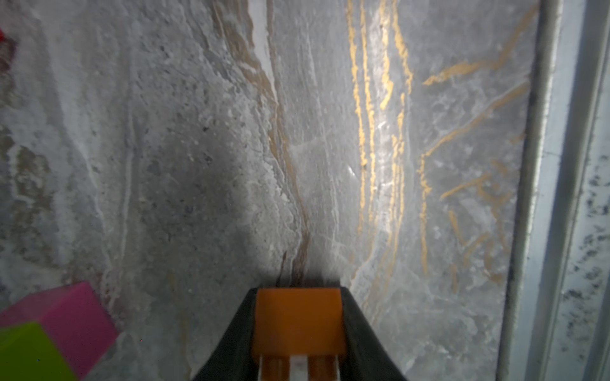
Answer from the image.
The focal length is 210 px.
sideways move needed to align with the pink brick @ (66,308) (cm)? 8.8 cm to the left, approximately.
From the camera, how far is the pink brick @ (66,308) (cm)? 8.0 cm, roughly.
